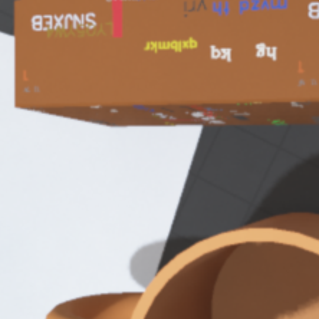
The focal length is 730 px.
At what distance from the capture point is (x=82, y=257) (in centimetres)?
28.2

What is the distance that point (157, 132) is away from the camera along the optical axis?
0.275m

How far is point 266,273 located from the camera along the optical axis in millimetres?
257

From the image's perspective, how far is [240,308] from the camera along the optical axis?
259 mm

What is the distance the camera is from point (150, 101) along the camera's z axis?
19.6cm

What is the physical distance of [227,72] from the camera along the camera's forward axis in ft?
0.624

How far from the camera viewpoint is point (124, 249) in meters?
0.277
